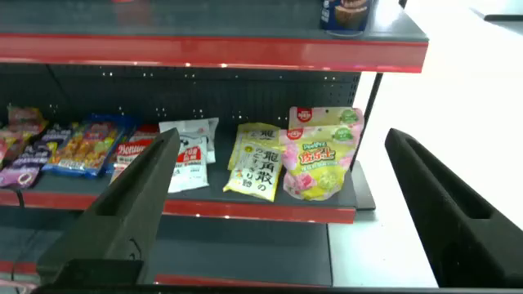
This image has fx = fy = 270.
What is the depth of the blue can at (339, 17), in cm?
33.3
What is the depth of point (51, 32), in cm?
36.6
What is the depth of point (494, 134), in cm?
149.6
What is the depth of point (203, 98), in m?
0.796
